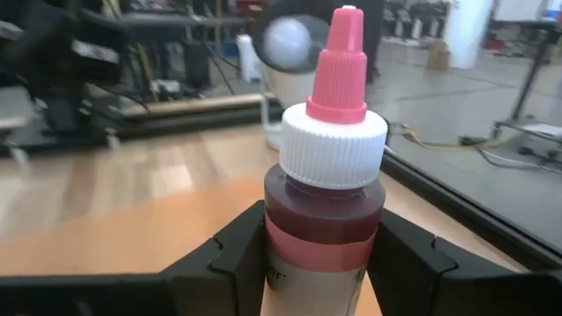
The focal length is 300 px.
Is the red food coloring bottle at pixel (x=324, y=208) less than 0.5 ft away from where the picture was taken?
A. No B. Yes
B.
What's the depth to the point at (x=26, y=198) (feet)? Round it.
1 ft
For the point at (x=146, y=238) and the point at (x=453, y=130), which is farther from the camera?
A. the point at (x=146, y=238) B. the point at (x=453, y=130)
B.
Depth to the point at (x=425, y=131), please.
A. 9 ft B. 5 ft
A.
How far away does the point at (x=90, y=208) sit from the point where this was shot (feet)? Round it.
1 ft
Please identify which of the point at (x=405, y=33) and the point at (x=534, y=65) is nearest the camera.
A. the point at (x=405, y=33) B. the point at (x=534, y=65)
B.
